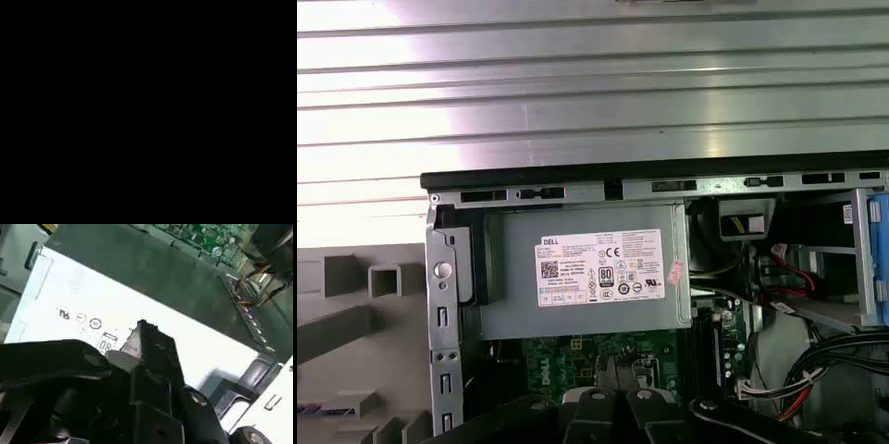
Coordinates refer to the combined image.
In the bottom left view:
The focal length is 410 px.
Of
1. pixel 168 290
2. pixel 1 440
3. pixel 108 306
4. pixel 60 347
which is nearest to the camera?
pixel 1 440

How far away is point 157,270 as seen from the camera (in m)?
0.271

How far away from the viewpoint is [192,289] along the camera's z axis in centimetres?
27.3

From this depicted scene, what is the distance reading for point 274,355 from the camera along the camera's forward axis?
237 mm

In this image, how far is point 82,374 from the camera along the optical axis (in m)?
0.110

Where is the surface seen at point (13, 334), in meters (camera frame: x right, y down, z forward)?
(-0.073, 0.000, 0.223)

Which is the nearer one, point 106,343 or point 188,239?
point 106,343

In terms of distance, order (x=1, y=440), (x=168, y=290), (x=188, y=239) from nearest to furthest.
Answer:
(x=1, y=440), (x=168, y=290), (x=188, y=239)

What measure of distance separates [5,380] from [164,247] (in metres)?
0.267

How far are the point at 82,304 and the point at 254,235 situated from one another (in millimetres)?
138

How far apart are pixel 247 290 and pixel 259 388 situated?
10.0 cm

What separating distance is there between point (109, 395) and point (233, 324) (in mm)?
152

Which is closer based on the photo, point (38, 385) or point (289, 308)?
point (38, 385)

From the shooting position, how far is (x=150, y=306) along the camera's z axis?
218 mm

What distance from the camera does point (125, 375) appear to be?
12.7 cm

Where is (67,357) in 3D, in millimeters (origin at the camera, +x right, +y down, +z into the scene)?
(-22, 6, 112)

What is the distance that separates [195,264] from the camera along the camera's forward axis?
0.343 metres

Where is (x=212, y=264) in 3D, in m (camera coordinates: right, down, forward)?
(0.056, -0.058, 0.364)

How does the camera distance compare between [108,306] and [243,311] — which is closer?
[108,306]

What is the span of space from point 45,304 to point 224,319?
0.106 m

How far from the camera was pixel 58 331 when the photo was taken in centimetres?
22.3

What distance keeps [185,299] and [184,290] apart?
0.018 meters

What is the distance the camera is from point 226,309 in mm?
273
